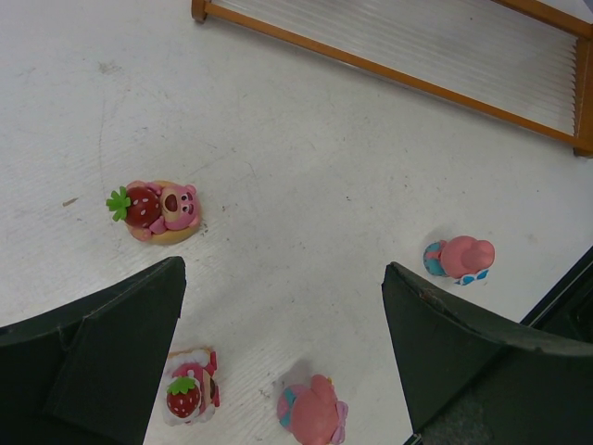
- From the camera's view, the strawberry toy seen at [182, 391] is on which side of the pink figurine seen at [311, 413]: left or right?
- left
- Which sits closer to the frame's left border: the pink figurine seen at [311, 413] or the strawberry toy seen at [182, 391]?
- the strawberry toy
